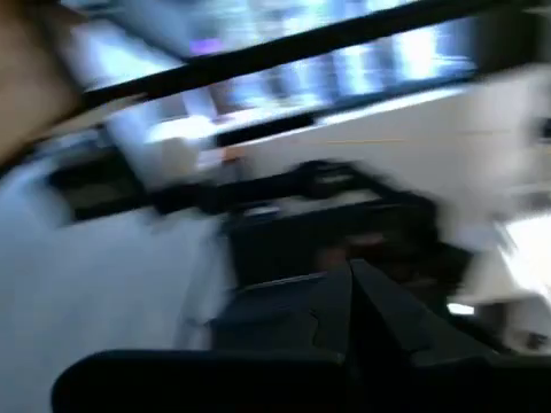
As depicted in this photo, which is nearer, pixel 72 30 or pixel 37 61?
pixel 37 61

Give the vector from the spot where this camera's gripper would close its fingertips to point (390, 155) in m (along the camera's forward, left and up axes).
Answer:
(3.449, -1.113, 0.521)

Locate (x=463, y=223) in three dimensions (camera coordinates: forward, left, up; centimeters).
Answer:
(353.6, -187.5, -16.5)

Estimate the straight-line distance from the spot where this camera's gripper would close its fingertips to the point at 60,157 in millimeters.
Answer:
762

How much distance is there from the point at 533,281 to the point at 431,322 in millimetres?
3886

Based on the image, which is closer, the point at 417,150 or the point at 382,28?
the point at 382,28

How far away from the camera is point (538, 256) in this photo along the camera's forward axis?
3.173 metres

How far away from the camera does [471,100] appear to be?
10.916ft

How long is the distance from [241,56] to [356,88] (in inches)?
120.50

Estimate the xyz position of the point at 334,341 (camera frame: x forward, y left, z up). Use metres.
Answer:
(0.060, -0.010, -0.022)

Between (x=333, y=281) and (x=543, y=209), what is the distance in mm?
4087

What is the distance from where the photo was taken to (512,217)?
3.383m

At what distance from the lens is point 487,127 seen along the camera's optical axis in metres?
3.308

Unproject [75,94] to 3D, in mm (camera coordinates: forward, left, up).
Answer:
(788, 400, 225)

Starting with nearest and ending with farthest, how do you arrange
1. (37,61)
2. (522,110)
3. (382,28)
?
(382,28) → (37,61) → (522,110)

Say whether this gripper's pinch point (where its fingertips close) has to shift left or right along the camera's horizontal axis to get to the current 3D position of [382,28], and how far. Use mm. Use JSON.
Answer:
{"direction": "right", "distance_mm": 151}

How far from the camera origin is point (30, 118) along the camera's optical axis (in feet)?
2.179

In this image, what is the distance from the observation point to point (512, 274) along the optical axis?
11.034 feet

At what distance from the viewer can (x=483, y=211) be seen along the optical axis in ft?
11.332

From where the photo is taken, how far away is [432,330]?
0.062 m

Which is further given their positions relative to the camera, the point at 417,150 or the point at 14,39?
the point at 417,150

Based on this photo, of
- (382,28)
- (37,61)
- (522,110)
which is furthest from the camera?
(522,110)

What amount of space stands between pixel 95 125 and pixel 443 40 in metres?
3.313

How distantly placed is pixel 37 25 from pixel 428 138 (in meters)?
3.353

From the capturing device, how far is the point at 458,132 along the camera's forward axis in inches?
133.39

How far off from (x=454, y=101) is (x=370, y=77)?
830mm

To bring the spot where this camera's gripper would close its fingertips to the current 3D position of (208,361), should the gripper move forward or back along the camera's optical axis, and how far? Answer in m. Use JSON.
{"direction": "back", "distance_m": 0.073}
